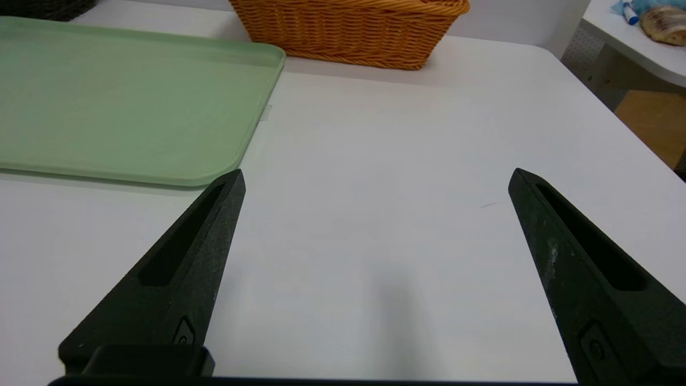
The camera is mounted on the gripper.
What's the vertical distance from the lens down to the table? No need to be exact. 7 in
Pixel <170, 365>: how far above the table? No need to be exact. 5 in
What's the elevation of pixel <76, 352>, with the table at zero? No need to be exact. 5 in
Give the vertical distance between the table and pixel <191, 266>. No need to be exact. 5 in
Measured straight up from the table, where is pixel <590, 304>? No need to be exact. 5 in
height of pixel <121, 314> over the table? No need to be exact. 5 in
